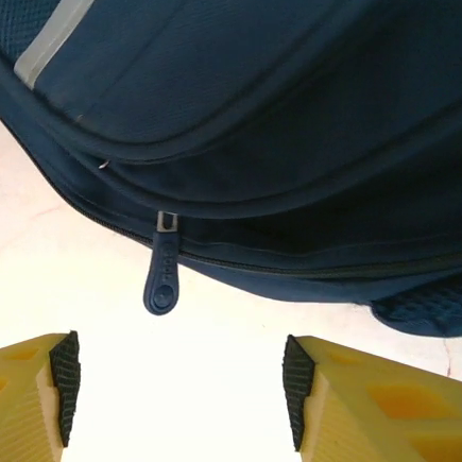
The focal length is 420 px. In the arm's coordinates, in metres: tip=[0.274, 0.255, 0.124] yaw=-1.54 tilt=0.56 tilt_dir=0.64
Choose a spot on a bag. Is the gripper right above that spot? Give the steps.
Bag: at (288, 121)
Going straight down, the gripper lands at: (259, 276)
Error right in the picture ≈ 0.021 m
Error up in the picture ≈ 0.056 m
Picture right, in the arm's axes = (cos(yaw), sin(yaw)) = (cos(-1.54), sin(-1.54)) = (0.031, -1.000)
Picture up, in the arm's axes = (-sin(yaw), cos(yaw)) = (1.000, 0.031)
Move = error right * picture right + error up * picture up = 0.021 * (0.031, -1.000) + 0.056 * (1.000, 0.031) = (0.057, -0.019) m
New position = tip + move = (0.274, 0.255) + (0.057, -0.019) = (0.331, 0.236) m
Distance to move = sqrt(0.057^2 + (-0.019)^2) = 0.060 m
Lined up (within 0.02 m)? 0.060 >= 0.02, so no
